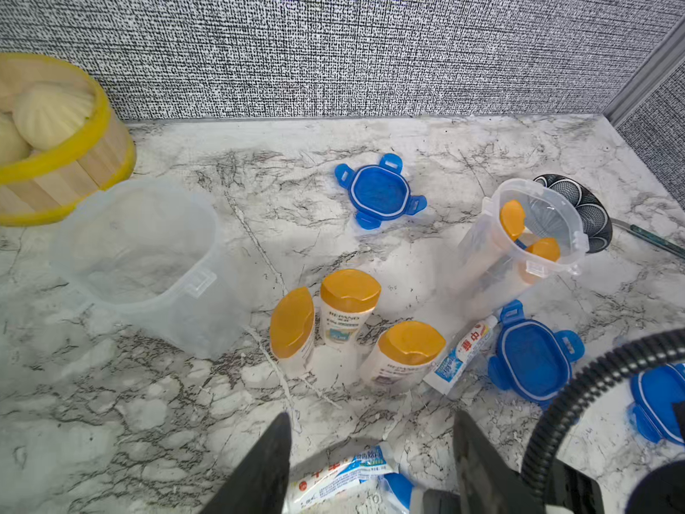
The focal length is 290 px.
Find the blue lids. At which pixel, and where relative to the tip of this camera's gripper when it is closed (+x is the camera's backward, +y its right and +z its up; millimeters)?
(529, 361), offset (-200, 195, -54)

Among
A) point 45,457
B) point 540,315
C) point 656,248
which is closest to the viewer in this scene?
point 45,457

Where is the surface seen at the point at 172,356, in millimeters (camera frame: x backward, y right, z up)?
(-263, -147, -81)

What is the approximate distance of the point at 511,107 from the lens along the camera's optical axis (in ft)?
1.716

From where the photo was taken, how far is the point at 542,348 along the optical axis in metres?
0.303

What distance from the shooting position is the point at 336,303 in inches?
7.57

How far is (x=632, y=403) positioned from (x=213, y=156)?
1.815ft

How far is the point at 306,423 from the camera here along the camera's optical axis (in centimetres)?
25.0

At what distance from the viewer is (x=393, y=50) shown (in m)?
0.414

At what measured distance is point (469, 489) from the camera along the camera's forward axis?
0.074 meters

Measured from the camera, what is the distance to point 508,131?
478 millimetres

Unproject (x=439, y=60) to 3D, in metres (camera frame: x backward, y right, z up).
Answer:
(-0.436, 0.152, 0.283)

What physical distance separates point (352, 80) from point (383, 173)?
153 millimetres

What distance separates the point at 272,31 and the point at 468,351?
1.386 ft

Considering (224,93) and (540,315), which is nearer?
(540,315)

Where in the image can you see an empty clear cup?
[137,248]

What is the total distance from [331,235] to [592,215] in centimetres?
33.7

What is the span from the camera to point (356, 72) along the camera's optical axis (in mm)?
426

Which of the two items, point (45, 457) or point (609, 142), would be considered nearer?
point (45, 457)

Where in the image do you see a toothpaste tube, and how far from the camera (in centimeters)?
(337, 476), 22.0 centimeters
